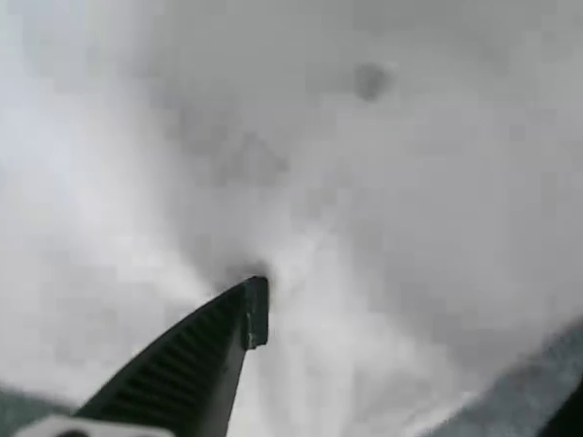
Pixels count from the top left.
The distance from the point at <266, 89> to the white shirt at <368, 180> is 4 centimeters.
The depth of the point at <187, 190> is 12 centimeters.
The 3D distance between the point at <187, 190> and the point at <269, 333> comes to 5 centimeters.
The white shirt at <368, 180> sits 12 centimeters from the camera.
Along the camera's viewing axis, the point at <576, 91> is 11 centimeters out.
The photo places the point at <20, 37> at a depth of 10 centimeters.
